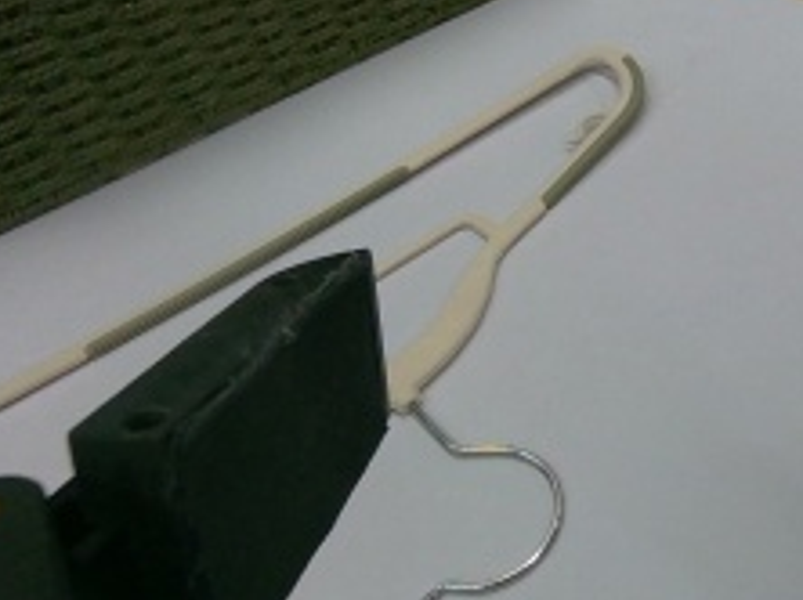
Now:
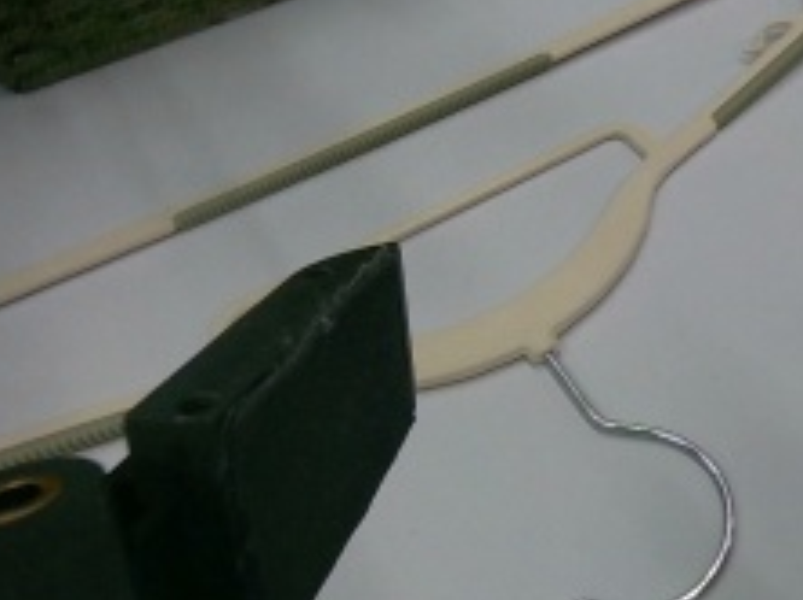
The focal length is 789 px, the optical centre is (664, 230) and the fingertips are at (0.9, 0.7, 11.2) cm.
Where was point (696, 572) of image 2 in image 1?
[533, 545]
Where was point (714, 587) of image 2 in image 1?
[549, 555]
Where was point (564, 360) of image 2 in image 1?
[426, 407]
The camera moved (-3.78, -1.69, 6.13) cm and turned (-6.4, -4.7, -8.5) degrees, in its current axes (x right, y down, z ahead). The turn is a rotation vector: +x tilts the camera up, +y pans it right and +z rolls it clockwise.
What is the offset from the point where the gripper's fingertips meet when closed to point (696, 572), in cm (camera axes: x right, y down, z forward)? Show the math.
Same point in image 1: (533, 545)
Lens distortion: small
Without the rotation = (533, 545) rotated by (6.4, 4.7, 8.5) degrees = (566, 427)
Disparity in y = 427 − 572 = -145 px
Pixels from centre = 427 − 230 = 197 px
Depth = (focal length × move down − pixels from centre × move ahead) / disparity = (789 × (-1.69) − 197 × 6.13) / (-145) = (-1333.41 − 1207.61) / (-145) = -2541.02 / (-145) = 17.5 cm
Right of the camera = (x − centre x) × depth / focal length = (696 − 664) × 17.5 / 789 = 0.7 cm
Down from the camera = (y − centre y) × depth / focal length = (572 − 230) × 17.5 / 789 = 7.6 cm
From the fingertips = (right, down, depth) − fingertips = (0.7, 7.6, 17.5) − (0.9, 0.7, 11.2) = (-0.2, 6.9, 6.3) cm
Between the fingers? no
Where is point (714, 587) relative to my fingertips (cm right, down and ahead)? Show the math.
Same point in image 1: (549, 555)
Lens distortion: small
Without the rotation = (549, 555) rotated by (6.4, 4.7, 8.5) degrees = (579, 439)
Disparity in y = 439 − 587 = -148 px
Pixels from centre = 439 − 230 = 209 px
Depth = (focal length × move down − pixels from centre × move ahead) / disparity = (789 × (-1.69) − 209 × 6.13) / (-148) = (-1333.41 − 1281.17) / (-148) = -2614.58 / (-148) = 17.7 cm
Right of the camera = (x − centre x) × depth / focal length = (714 − 664) × 17.7 / 789 = 1.1 cm
Down from the camera = (y − centre y) × depth / focal length = (587 − 230) × 17.7 / 789 = 8.0 cm
From the fingertips = (right, down, depth) − fingertips = (1.1, 8.0, 17.7) − (0.9, 0.7, 11.2) = (0.2, 7.3, 6.5) cm
Between the fingers? no
